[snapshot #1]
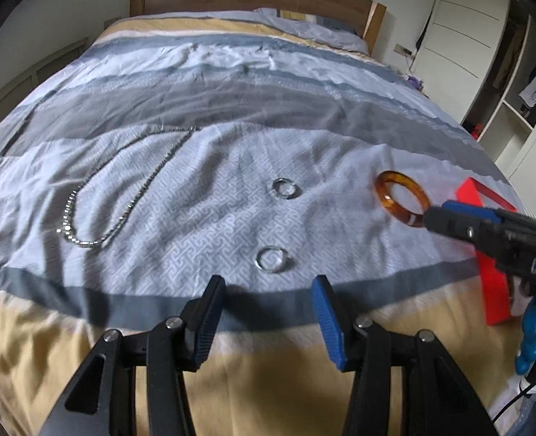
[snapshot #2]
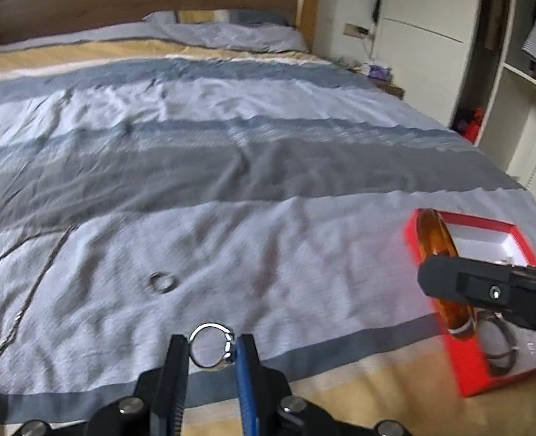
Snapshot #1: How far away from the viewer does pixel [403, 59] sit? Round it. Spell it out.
fifty-one inches

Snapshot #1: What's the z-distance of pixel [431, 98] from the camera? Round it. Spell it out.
forty-nine inches

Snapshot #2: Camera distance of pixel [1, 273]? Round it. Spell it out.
eight inches

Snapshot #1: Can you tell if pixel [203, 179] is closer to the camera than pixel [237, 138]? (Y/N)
Y

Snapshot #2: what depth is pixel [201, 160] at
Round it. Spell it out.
sixteen inches

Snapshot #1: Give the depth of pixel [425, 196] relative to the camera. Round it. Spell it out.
eight inches

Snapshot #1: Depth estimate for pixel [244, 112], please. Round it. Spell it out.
ten inches

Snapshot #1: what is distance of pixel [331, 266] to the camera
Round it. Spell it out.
six inches

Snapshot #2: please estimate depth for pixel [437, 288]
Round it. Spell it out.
five inches

